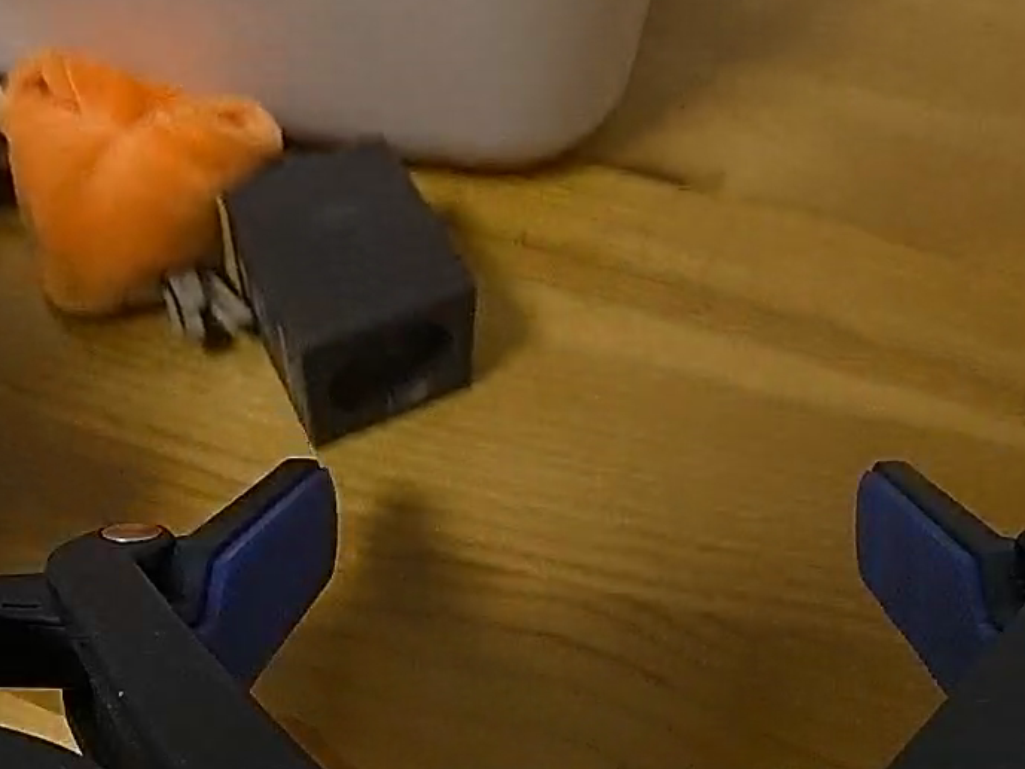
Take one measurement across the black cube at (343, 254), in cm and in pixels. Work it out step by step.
Actual size ≈ 5.1 cm
Edge pixels: (298, 151), (412, 409)
Size in the image = √((412 - 298)² + (409 - 151)²) = 282 px
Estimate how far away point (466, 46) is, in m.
0.207
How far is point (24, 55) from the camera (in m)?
0.214
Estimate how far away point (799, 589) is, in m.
0.189
